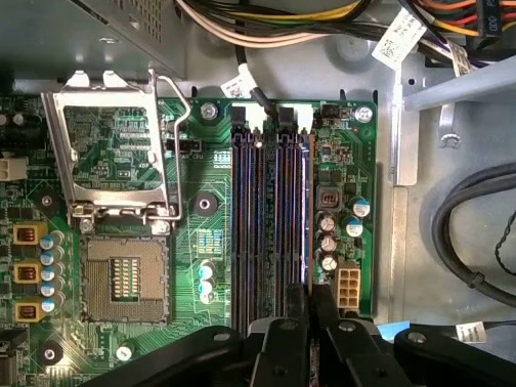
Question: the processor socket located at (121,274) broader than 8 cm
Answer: no

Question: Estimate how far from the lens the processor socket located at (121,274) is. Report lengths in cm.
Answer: I'd say 19.2 cm.

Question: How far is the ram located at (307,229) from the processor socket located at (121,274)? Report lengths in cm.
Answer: Around 9.2 cm, point to point.

